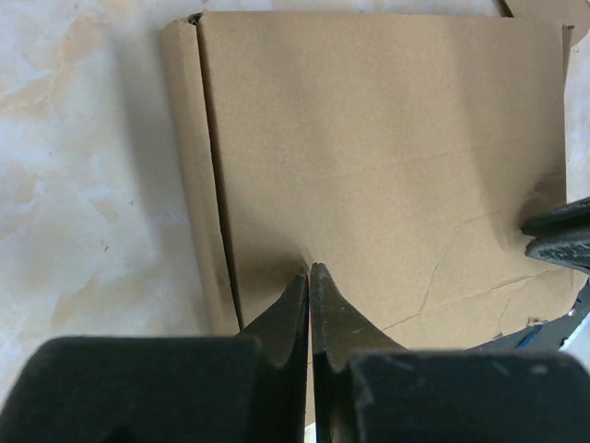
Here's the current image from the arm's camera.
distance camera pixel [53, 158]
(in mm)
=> It's roughly 128 mm from the lens.
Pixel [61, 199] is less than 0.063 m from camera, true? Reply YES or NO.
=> NO
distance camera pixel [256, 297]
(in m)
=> I'd estimate 0.145 m.
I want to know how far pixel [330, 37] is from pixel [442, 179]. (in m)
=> Roughly 0.080 m in a straight line.
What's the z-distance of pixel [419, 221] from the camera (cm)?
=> About 17.6 cm.
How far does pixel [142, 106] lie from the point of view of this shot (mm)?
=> About 138 mm.
